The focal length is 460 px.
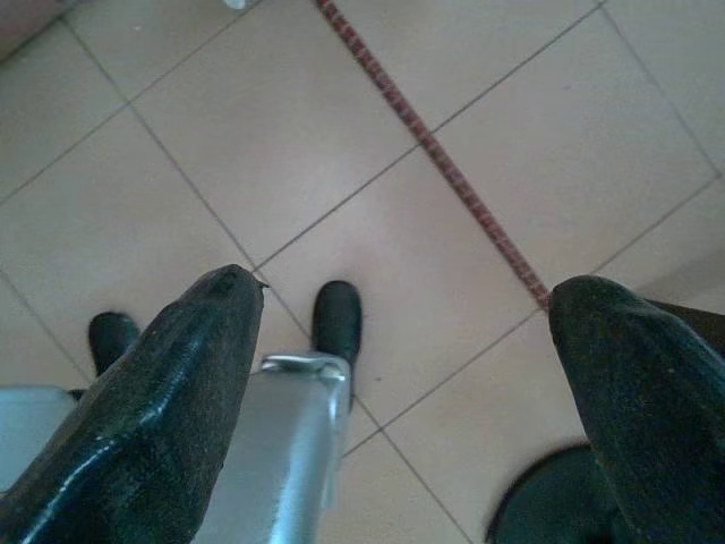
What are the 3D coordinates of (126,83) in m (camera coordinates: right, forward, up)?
(-0.340, 0.644, 0.258)

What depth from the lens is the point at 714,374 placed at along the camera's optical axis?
0.062 metres

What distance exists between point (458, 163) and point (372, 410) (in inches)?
15.11

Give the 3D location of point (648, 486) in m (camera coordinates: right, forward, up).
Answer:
(0.043, 0.068, -0.034)

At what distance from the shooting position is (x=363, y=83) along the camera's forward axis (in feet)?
2.124

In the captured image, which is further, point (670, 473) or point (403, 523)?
point (403, 523)

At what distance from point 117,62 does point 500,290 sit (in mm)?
640

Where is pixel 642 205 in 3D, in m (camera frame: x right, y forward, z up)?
(0.410, 0.666, 0.086)

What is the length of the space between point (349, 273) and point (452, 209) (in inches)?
6.95

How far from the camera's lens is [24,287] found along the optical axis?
0.660 metres

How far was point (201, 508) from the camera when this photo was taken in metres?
0.072

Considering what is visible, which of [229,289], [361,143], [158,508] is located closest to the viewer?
[158,508]

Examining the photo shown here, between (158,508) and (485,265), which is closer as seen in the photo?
(158,508)

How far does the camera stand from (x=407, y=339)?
668 mm

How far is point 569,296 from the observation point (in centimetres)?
9.2

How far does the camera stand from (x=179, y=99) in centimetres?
64.6

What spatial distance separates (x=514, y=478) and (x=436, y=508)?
12.7cm

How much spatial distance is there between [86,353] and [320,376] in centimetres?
51.2

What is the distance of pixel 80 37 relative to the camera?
2.087 ft

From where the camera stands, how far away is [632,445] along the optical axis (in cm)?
7.1

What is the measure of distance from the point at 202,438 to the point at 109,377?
17mm

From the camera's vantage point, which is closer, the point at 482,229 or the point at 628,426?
the point at 628,426

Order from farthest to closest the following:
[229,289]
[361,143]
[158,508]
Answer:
[361,143], [229,289], [158,508]
